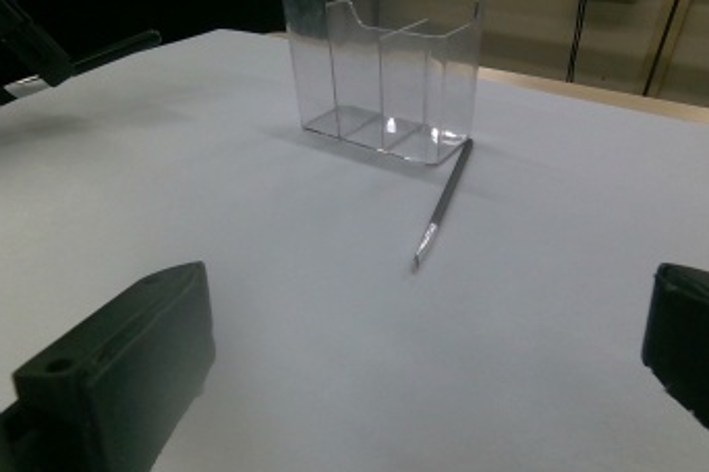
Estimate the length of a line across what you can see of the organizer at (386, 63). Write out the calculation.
Actual size ≈ 13.1 cm
Edges: (297, 81), (475, 81)
Size in the image = 475 - 297 = 178 px
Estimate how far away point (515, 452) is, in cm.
15.3
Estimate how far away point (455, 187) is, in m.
0.285
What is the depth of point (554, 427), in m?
0.159
